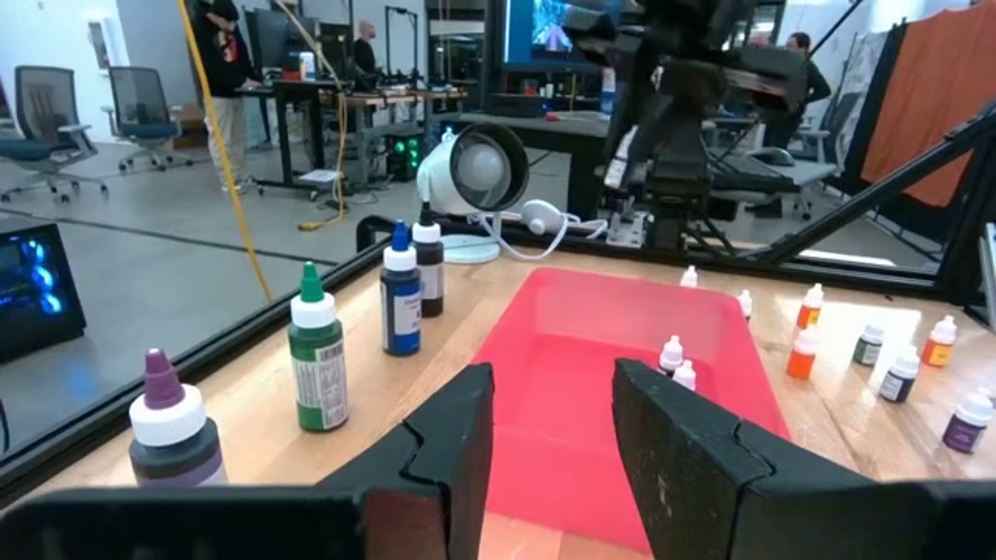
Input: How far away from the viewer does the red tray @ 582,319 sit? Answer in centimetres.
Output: 47.0 centimetres
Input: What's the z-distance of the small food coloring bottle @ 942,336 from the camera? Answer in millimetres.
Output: 465 millimetres
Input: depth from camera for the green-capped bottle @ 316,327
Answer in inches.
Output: 12.6 inches
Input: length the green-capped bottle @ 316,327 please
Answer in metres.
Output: 0.116 metres
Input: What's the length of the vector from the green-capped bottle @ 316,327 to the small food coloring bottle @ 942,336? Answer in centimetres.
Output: 54.8 centimetres
